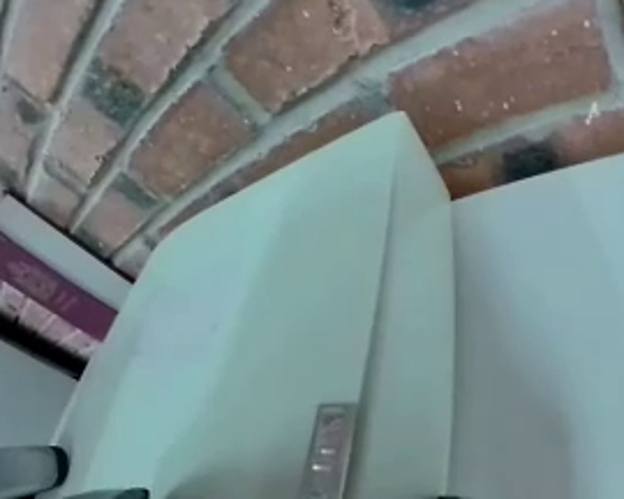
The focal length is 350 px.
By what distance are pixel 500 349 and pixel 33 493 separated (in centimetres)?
25.1

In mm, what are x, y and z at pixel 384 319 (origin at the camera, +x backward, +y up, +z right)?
(-83, -17, 18)

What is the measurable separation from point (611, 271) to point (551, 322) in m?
0.03

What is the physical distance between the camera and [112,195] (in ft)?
0.92

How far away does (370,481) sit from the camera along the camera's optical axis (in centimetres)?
6.1

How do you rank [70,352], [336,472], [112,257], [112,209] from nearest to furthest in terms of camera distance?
[336,472] → [112,209] → [112,257] → [70,352]

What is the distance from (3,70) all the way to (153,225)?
0.567 ft

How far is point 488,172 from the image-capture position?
18.9 centimetres

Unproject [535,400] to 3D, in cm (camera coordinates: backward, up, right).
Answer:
(-11.4, -5.5, 8.8)

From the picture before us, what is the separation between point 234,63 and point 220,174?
0.08m

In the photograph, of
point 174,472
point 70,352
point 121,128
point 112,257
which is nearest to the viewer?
point 174,472

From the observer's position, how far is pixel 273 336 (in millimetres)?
95

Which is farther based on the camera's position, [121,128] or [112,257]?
[112,257]

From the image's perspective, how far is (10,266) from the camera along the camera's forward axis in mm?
331

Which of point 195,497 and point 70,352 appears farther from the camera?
point 70,352

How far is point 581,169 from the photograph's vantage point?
0.497 feet

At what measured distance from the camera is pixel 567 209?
0.482 feet

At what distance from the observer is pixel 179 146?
0.23 m

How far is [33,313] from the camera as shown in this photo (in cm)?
60.9

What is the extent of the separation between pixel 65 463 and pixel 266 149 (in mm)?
219

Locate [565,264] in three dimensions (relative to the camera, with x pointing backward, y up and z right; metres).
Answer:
(-0.135, -0.002, 0.109)

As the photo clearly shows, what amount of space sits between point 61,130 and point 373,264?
0.27 m

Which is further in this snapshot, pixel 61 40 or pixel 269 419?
pixel 61 40
